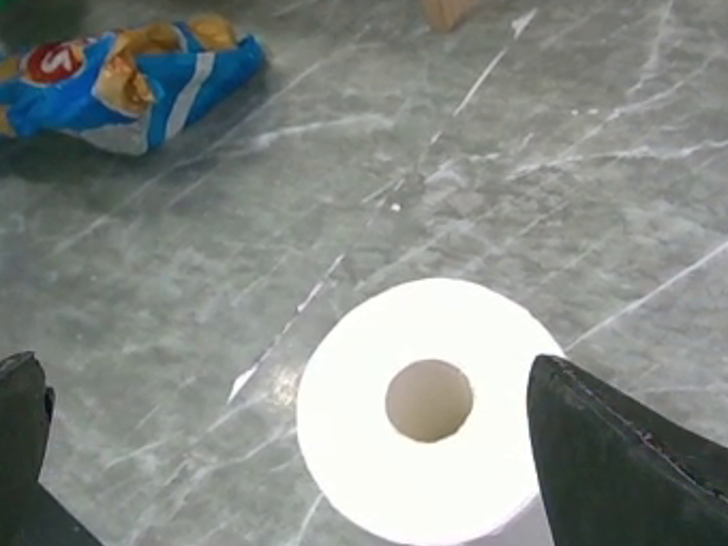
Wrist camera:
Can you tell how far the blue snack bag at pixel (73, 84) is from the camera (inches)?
20.5 inches.

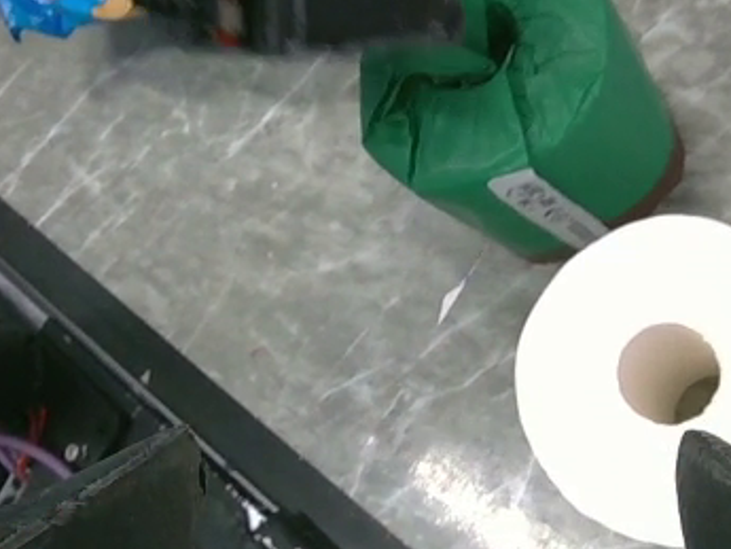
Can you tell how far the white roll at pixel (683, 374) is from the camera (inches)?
10.7 inches.

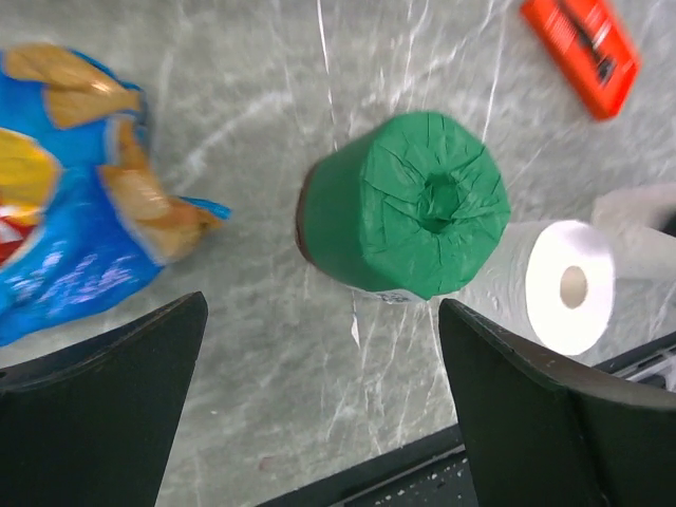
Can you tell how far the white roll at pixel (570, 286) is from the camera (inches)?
12.9 inches.

